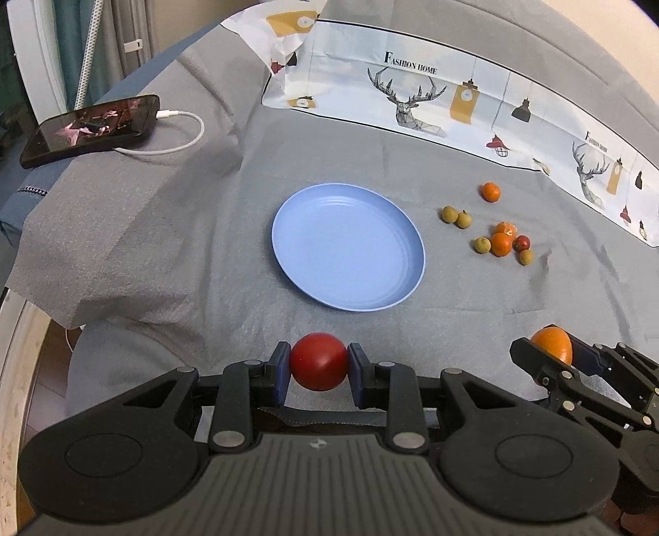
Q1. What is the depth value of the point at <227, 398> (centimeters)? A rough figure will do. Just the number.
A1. 8

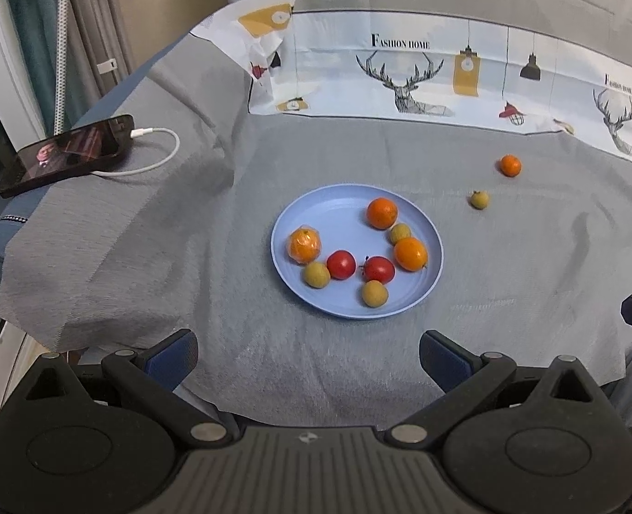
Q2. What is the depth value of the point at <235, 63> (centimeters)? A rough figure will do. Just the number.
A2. 48

